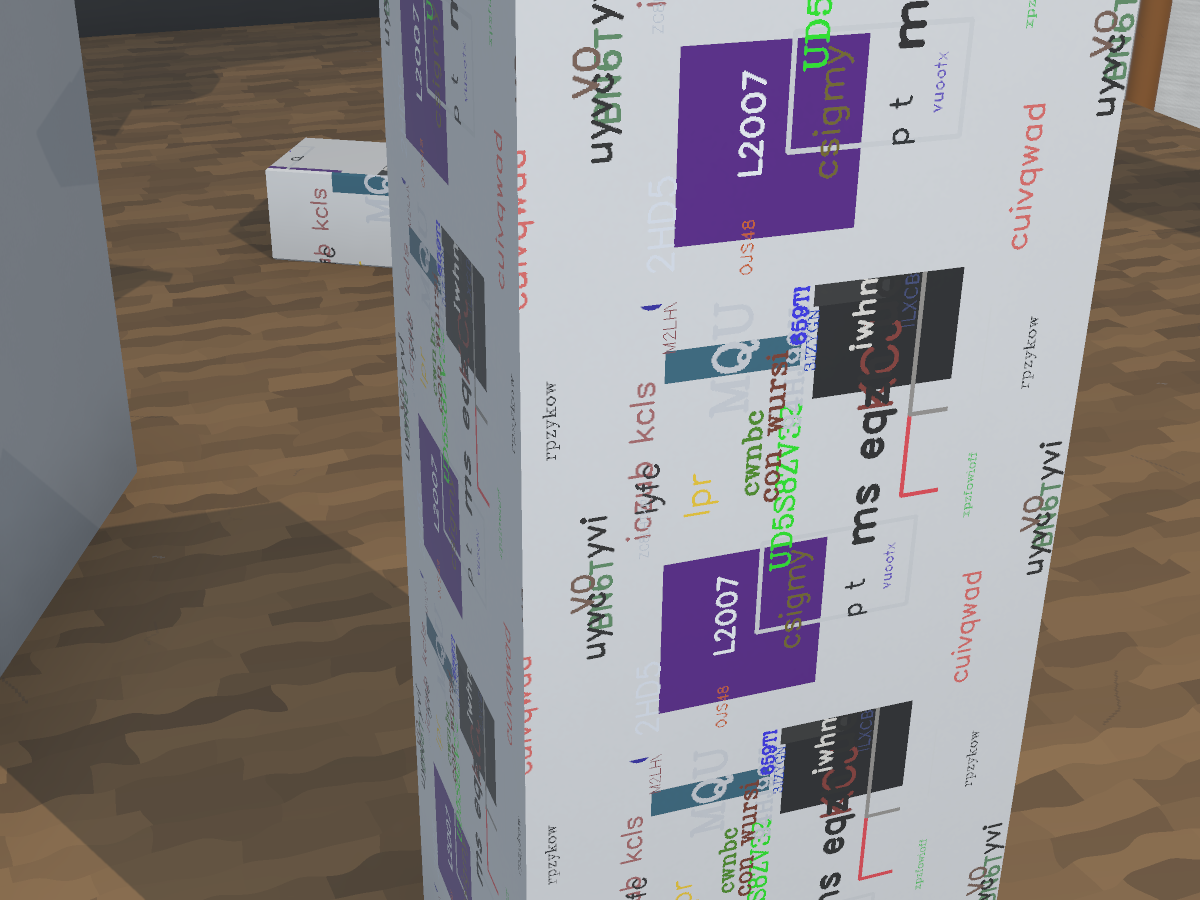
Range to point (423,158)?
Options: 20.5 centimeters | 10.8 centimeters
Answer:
20.5 centimeters
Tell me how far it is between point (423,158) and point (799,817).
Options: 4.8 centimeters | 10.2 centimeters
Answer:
10.2 centimeters
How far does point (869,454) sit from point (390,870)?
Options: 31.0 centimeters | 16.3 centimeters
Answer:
16.3 centimeters
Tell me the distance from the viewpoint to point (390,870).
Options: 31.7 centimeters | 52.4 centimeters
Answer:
31.7 centimeters
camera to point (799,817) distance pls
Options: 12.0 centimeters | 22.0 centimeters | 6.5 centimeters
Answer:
22.0 centimeters
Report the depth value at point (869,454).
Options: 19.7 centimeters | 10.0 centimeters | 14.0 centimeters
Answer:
19.7 centimeters
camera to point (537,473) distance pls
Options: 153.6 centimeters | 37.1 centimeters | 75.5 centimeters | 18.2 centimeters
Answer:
18.2 centimeters
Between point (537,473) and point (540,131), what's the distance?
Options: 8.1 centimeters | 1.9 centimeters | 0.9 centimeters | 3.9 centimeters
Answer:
3.9 centimeters
